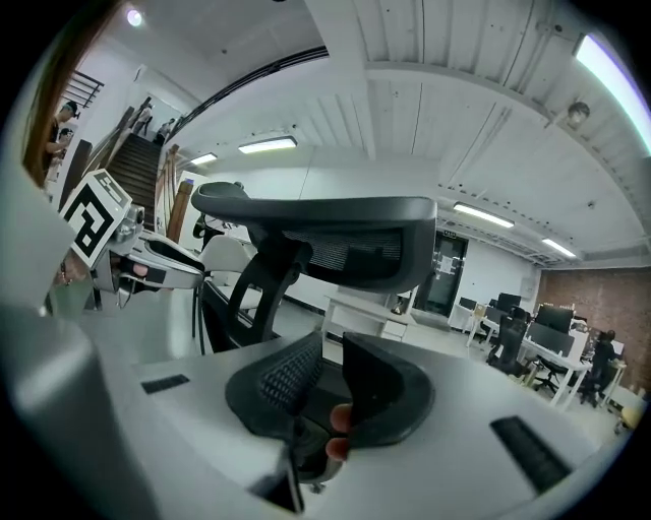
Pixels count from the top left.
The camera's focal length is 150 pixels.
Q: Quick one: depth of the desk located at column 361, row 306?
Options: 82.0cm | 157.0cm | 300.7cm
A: 157.0cm
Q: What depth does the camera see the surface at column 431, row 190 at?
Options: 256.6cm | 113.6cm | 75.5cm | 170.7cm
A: 170.7cm
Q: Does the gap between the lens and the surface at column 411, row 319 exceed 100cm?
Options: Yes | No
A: Yes
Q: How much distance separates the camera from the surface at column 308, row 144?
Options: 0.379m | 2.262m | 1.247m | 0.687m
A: 2.262m
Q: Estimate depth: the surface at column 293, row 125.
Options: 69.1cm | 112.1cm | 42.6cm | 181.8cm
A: 181.8cm
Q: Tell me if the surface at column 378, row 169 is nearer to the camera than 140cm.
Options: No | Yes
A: No
